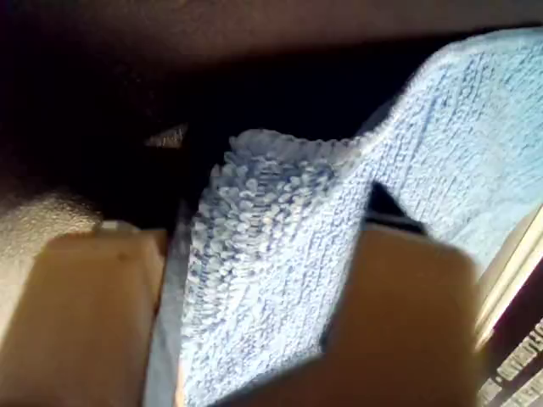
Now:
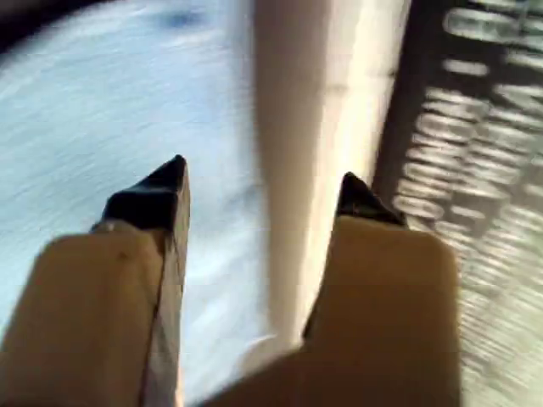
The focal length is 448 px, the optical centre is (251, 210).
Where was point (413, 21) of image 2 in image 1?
out of view
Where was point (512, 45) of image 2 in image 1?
out of view
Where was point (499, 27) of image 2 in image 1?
out of view
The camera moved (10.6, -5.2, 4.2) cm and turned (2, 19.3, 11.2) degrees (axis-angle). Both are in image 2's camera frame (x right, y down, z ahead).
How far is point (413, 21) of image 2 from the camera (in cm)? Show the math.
Same point in image 1: out of view, so can't triangulate
Depth by eye ≈ 30.5 cm
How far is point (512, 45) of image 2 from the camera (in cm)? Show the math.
Same point in image 1: out of view, so can't triangulate
Depth by eye ≈ 29.0 cm
